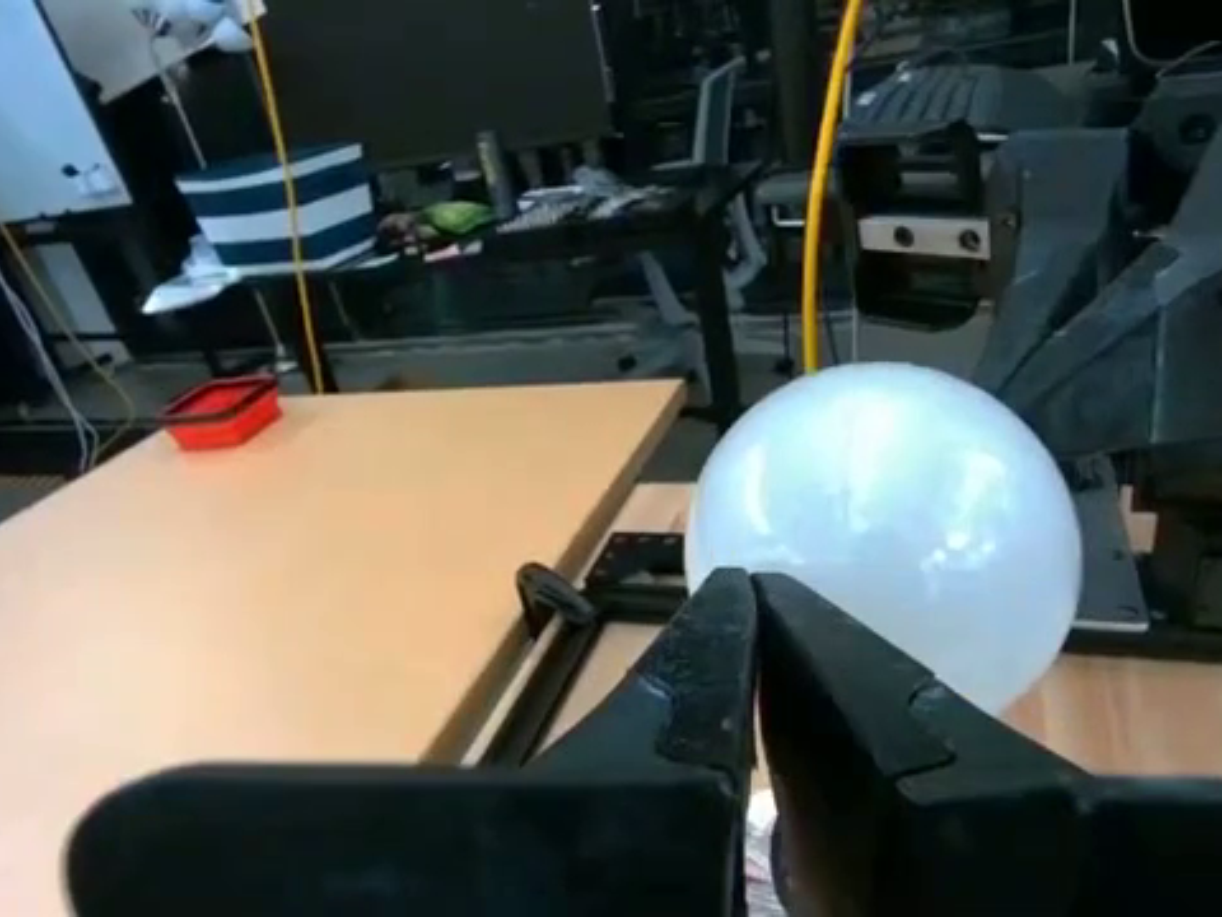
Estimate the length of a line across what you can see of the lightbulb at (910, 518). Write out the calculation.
Real span ≈ 5.9 cm
Opposite edges: (723, 441), (1078, 588)
Span in the image = √((1078 − 723)² + (588 − 441)²) = 384 px
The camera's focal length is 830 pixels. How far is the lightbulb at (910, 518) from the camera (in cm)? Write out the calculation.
Distance = focal length × real span / span in the image = 830 × 5.9 / 384 = 12.8 cm
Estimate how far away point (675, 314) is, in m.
2.51
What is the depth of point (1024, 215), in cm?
17.0
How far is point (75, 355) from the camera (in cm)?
368.8
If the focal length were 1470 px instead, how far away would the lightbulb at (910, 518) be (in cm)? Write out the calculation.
Distance = focal length × real span / span in the image = 1470 × 5.9 / 384 = 22.6 cm
